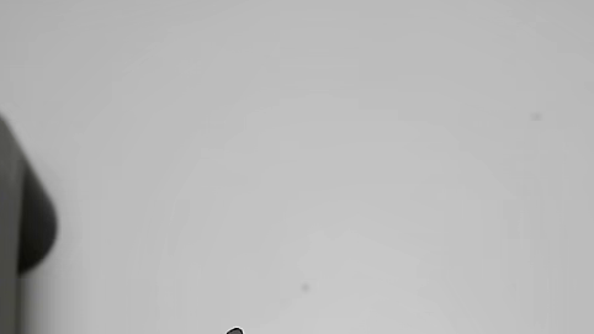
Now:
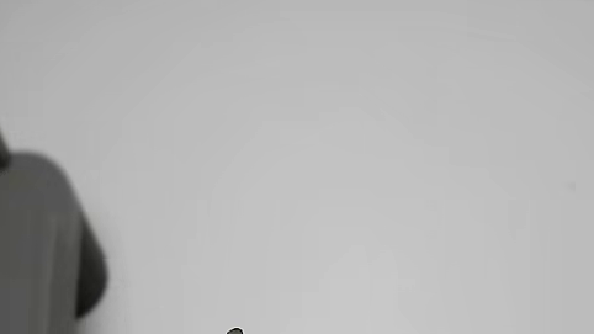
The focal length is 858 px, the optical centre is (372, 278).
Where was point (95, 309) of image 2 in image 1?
[42, 263]
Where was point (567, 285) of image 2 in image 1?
[530, 199]
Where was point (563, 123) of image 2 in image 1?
[517, 41]
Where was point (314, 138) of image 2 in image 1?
[260, 73]
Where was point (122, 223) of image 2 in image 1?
[69, 172]
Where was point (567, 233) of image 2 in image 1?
[527, 148]
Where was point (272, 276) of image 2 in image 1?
[221, 211]
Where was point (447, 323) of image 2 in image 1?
[405, 245]
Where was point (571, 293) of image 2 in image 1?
[535, 208]
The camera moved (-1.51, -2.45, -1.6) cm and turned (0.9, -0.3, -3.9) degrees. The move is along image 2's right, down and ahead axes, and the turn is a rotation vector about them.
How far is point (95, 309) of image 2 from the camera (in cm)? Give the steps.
Match in image 1: (42, 263)
Lens distortion: too large to triangulate
Depth ≈ 33.5 cm
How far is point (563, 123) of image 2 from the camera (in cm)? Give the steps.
Match in image 1: (517, 41)
Lens distortion: too large to triangulate
Depth ≈ 38.4 cm
